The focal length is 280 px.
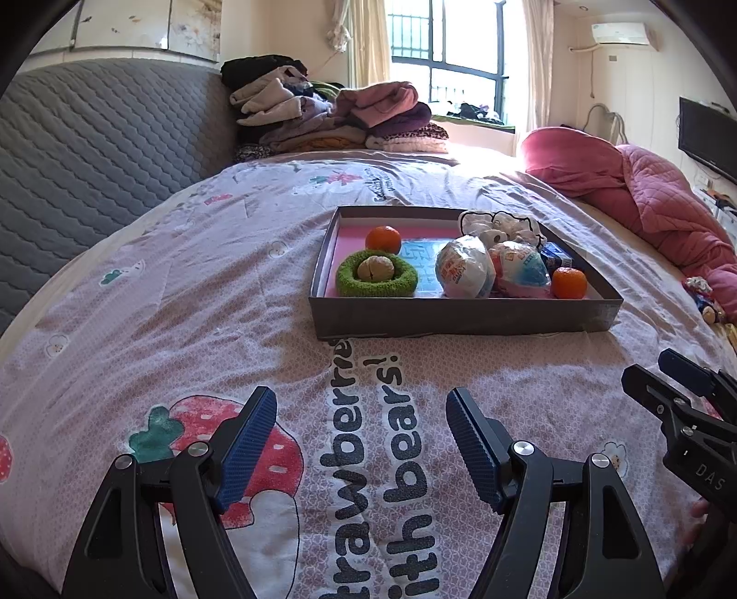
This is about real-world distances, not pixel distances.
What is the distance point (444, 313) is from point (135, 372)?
0.245m

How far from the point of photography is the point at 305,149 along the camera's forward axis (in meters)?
1.100

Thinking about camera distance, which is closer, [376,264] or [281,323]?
[281,323]

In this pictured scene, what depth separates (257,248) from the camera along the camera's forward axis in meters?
0.309

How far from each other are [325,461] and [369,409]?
1.63 inches

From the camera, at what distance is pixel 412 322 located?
0.677 ft

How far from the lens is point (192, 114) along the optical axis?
723mm

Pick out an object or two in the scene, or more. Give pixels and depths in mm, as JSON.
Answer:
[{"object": "bed", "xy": [184, 300], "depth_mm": 242}]

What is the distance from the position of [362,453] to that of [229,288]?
0.682 feet

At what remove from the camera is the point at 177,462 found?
0.061m

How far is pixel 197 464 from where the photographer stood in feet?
0.206

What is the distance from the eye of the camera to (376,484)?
4.87 inches

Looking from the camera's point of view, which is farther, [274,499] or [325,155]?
[325,155]

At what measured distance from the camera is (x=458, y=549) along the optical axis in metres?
0.095

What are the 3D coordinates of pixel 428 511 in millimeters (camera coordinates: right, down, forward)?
(31, 95, 113)

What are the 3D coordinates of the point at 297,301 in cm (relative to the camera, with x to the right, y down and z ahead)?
(-5.9, -1.3, 24.9)

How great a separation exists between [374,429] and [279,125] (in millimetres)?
1332

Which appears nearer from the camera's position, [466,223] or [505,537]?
[505,537]
